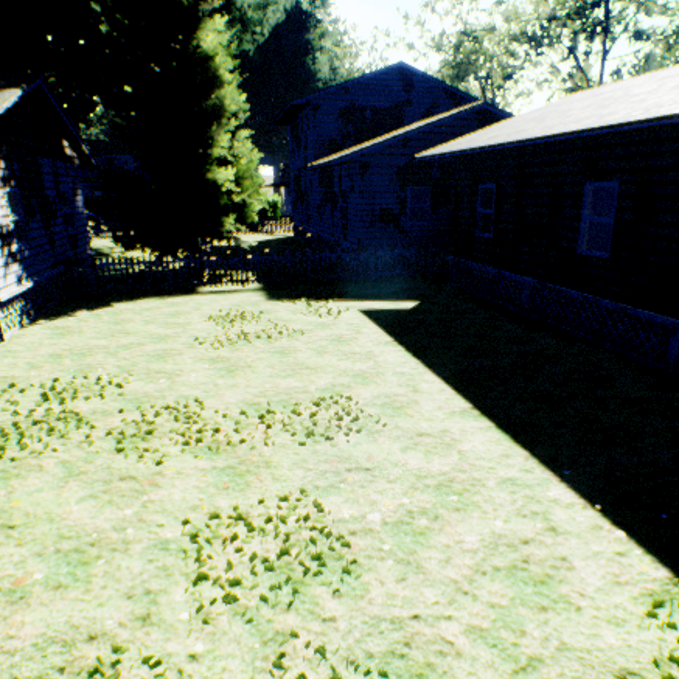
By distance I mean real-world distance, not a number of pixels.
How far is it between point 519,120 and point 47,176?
15469mm

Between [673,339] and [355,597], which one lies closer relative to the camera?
[355,597]

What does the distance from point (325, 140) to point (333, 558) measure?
27715mm

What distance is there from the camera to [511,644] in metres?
3.81

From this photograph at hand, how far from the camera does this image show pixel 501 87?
217 feet

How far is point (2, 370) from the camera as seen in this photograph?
34.6ft

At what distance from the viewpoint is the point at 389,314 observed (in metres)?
14.3

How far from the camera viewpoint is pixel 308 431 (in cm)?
738

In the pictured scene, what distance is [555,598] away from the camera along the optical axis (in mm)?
4209

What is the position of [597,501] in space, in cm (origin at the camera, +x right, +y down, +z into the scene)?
(299, 188, 552)

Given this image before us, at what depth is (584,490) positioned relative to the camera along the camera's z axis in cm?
573

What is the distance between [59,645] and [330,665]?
219 cm

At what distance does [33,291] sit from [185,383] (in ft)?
27.2

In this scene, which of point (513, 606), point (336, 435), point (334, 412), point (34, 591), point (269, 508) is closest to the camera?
point (513, 606)

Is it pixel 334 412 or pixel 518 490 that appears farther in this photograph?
pixel 334 412

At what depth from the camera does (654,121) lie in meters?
7.71

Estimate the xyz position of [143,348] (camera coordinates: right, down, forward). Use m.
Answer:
(-4.46, 0.24, 11.74)

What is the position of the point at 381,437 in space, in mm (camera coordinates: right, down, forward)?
(634, 1445, 7205)

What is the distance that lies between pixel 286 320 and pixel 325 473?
8003 millimetres

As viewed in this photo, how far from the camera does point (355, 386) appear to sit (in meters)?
9.15

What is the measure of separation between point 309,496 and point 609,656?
131 inches

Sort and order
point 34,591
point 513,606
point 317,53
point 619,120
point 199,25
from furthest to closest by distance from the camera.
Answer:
point 317,53, point 199,25, point 619,120, point 34,591, point 513,606

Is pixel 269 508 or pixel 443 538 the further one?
pixel 269 508
